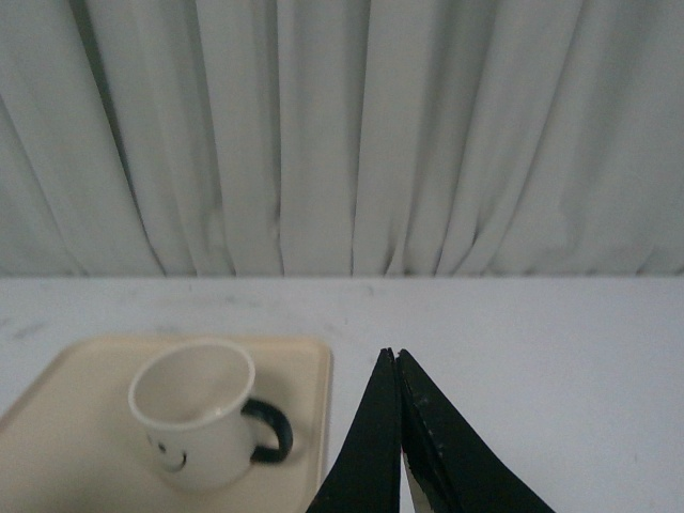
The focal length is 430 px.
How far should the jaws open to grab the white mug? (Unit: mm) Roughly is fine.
around 79 millimetres
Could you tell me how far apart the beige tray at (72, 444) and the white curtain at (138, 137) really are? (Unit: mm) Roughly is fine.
around 344 millimetres
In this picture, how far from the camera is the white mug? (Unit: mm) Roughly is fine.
around 395 millimetres
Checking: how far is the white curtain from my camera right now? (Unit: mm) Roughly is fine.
around 514 millimetres
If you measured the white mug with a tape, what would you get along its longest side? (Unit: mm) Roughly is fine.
around 120 millimetres
